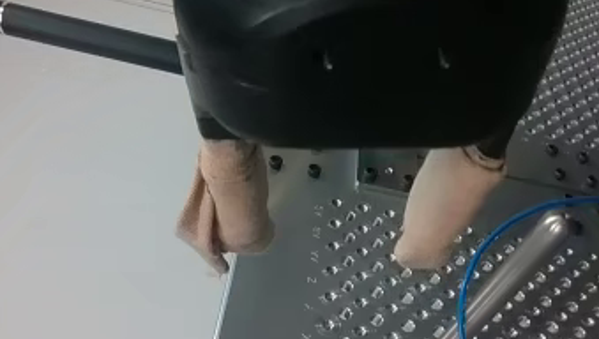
- Which object, the surface at 174,69 or the surface at 357,159, has more distance to the camera?
- The surface at 174,69.
- Measure the surface at 318,283 to the surface at 45,209, straight line. Answer in centimeters.
- Close to 97.4cm.
- What is the true 3D distance from the surface at 350,154 to the surface at 304,295, in centimeters?
- ~13.8cm
- Depth to the surface at 75,207, please. Answer in centimeters.
- Its depth is about 113.5cm.
